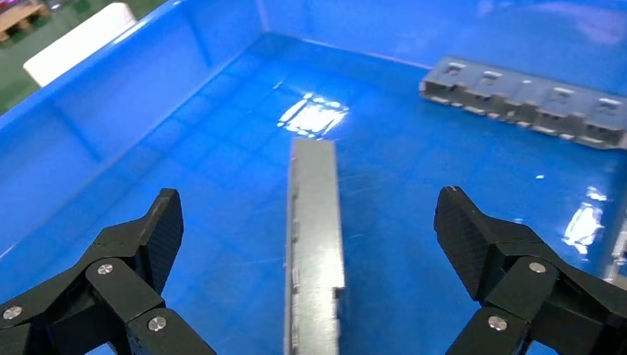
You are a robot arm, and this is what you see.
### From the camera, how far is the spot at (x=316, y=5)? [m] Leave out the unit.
0.324

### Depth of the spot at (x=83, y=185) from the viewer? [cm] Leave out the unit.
27.5

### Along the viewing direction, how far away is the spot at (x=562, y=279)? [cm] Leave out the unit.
11.2

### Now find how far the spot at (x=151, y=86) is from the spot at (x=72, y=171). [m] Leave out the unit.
0.084

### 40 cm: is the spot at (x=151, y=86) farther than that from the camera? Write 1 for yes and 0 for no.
0

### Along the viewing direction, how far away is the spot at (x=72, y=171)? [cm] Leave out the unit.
26.5

